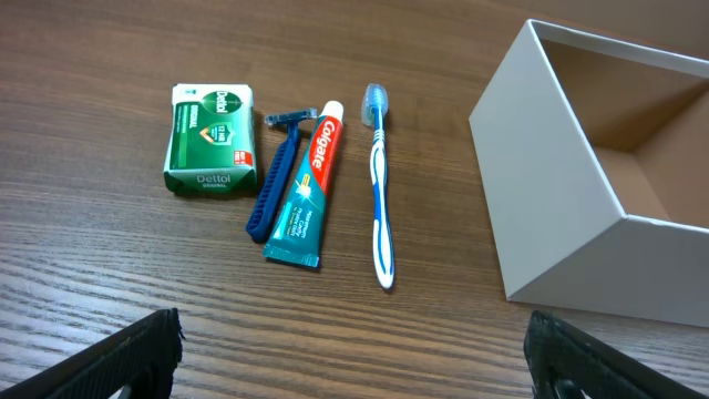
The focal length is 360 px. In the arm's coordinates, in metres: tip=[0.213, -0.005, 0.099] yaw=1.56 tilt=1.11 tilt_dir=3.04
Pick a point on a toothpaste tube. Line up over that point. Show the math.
Toothpaste tube: pixel (291, 248)
Where the gripper would land: (309, 396)
Offset right in the image ≈ -0.020 m
Offset up in the image ≈ 0.081 m
Image right, in the arm's axes = (cos(yaw), sin(yaw)) = (cos(1.56), sin(1.56)) = (0.011, 1.000)
Image up, in the arm's axes = (-sin(yaw), cos(yaw)) = (-1.000, 0.011)
Move = offset right · image right + offset up · image up = -0.020 · (0.011, 1.000) + 0.081 · (-1.000, 0.011) = (-0.081, -0.019) m
Target = tip + move = (0.213, -0.005) + (-0.081, -0.019) = (0.132, -0.024) m
Distance to move = √((-0.081)² + (-0.019)²) = 0.083 m
Already lined up (within 0.02 m)? 0.083 ≥ 0.02, so no
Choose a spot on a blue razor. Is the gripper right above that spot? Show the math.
Blue razor: pixel (259, 225)
Where the gripper would land: (309, 396)
Offset right in the image ≈ -0.041 m
Offset up in the image ≈ 0.094 m
Image right, in the arm's axes = (cos(yaw), sin(yaw)) = (cos(1.56), sin(1.56)) = (0.011, 1.000)
Image up, in the arm's axes = (-sin(yaw), cos(yaw)) = (-1.000, 0.011)
Move = offset right · image right + offset up · image up = -0.041 · (0.011, 1.000) + 0.094 · (-1.000, 0.011) = (-0.094, -0.040) m
Target = tip + move = (0.213, -0.005) + (-0.094, -0.040) = (0.119, -0.045) m
Distance to move = √((-0.094)² + (-0.040)²) = 0.102 m
Lined up (within 0.02 m)? 0.102 ≥ 0.02, so no
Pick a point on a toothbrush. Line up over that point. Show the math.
Toothbrush: pixel (374, 103)
Where the gripper would land: (309, 396)
Offset right in the image ≈ 0.034 m
Offset up in the image ≈ 0.218 m
Image right, in the arm's axes = (cos(yaw), sin(yaw)) = (cos(1.56), sin(1.56)) = (0.011, 1.000)
Image up, in the arm's axes = (-sin(yaw), cos(yaw)) = (-1.000, 0.011)
Move = offset right · image right + offset up · image up = 0.034 · (0.011, 1.000) + 0.218 · (-1.000, 0.011) = (-0.218, 0.036) m
Target = tip + move = (0.213, -0.005) + (-0.218, 0.036) = (-0.005, 0.031) m
Distance to move = √((-0.218)² + 0.036²) = 0.221 m
Already lined up (within 0.02 m)? 0.221 ≥ 0.02, so no
